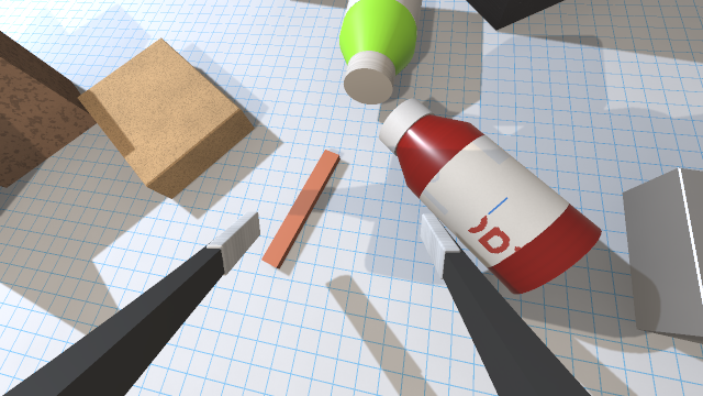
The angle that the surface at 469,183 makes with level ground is 26 deg.
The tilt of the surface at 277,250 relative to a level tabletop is 1 deg.
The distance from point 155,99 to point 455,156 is 193 millimetres.
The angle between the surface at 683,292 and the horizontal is 90 deg.
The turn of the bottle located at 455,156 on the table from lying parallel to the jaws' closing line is 50 deg.
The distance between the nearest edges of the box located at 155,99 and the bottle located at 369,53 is 67 millimetres.
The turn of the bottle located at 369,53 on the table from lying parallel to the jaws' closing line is 80 deg.
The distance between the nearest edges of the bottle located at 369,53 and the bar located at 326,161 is 37 millimetres.
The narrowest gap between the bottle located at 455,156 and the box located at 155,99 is 90 millimetres.
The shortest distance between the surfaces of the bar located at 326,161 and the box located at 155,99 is 57 millimetres.
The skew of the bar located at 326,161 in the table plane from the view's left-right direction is 64 deg.
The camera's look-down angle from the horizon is 69 deg.
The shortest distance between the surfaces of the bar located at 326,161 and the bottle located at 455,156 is 28 millimetres.
